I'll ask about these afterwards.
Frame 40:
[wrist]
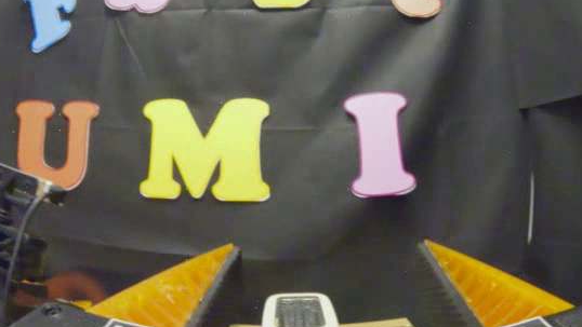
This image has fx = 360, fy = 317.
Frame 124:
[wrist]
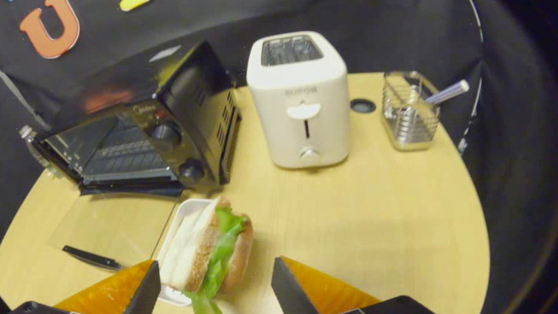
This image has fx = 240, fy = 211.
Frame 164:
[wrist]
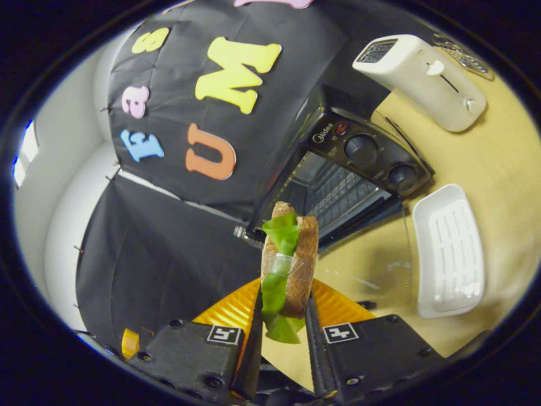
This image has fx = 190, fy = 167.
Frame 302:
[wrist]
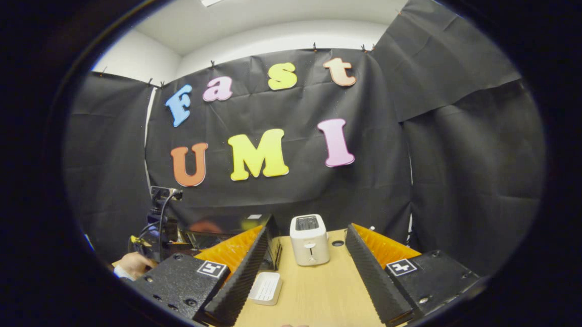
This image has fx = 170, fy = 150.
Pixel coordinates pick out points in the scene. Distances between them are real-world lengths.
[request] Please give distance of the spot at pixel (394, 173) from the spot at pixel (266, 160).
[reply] around 74.8 cm
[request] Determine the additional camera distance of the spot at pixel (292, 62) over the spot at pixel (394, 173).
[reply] around 14.1 cm
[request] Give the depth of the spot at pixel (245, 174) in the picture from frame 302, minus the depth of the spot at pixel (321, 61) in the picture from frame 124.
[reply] 63.5 cm
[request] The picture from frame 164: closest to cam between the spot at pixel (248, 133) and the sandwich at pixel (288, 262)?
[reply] the sandwich at pixel (288, 262)
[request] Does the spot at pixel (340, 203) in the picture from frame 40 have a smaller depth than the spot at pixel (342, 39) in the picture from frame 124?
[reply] no
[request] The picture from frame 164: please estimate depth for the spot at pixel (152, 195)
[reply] around 117.8 cm
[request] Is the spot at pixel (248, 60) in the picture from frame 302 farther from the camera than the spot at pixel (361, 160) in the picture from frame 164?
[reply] yes
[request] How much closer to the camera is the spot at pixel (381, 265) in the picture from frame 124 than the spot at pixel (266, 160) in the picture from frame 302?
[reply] 67.8 cm
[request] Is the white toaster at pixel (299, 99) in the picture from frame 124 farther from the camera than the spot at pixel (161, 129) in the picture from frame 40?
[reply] no
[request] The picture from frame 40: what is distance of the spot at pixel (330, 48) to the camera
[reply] around 88.5 cm
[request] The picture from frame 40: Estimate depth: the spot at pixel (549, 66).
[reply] around 67.2 cm
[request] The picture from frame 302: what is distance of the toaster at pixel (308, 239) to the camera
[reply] around 47.2 cm
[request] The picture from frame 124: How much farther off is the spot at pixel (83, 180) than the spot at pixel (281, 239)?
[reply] around 9.6 cm
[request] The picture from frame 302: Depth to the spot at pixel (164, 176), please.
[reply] around 84.7 cm
